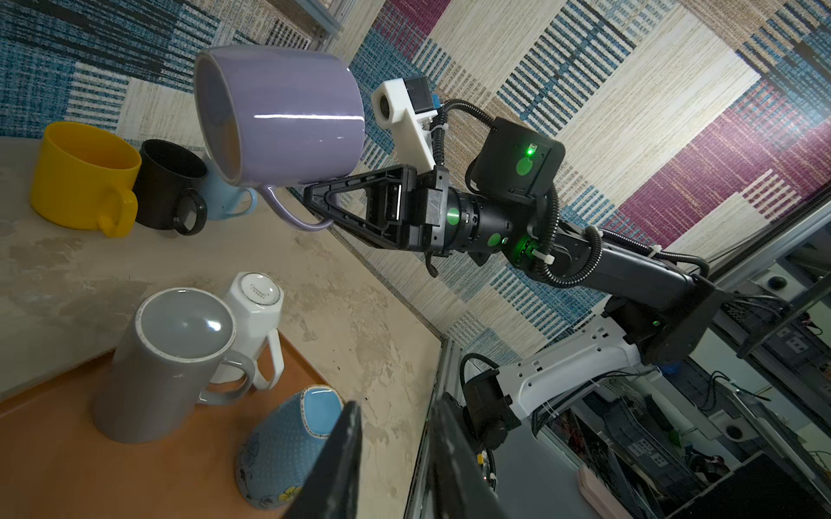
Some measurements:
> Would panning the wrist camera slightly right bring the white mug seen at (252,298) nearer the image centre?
no
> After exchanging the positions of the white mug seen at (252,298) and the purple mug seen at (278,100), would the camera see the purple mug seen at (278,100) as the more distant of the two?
yes
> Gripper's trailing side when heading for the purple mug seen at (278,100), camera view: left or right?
right
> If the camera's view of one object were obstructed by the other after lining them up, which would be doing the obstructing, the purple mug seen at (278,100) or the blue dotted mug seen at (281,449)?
the purple mug
